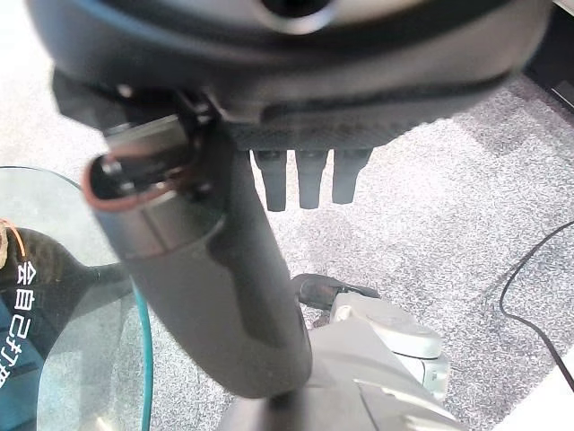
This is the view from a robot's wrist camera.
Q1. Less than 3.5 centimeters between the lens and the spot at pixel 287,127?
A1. no

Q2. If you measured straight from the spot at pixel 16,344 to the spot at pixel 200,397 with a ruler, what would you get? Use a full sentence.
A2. The direct distance between the spot at pixel 16,344 and the spot at pixel 200,397 works out to 41.0 centimeters.

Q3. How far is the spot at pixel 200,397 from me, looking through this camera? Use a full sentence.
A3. The spot at pixel 200,397 has a depth from the camera of 61.5 centimeters.

